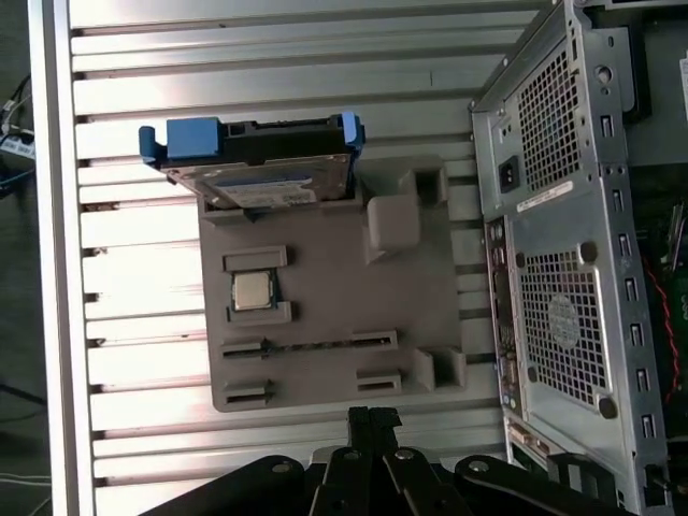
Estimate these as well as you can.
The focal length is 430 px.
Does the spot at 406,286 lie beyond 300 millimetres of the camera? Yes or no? yes
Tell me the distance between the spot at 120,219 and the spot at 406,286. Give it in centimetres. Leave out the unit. 25.7
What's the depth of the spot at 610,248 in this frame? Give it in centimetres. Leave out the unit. 20.7
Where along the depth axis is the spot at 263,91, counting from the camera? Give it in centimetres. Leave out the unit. 38.1
